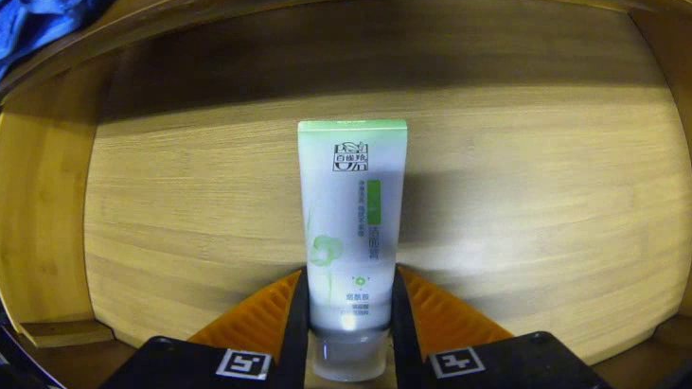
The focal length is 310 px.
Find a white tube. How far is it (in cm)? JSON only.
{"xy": [351, 150], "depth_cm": 10.2}
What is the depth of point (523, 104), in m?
0.171
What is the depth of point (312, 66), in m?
0.197
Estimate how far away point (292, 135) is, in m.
0.185
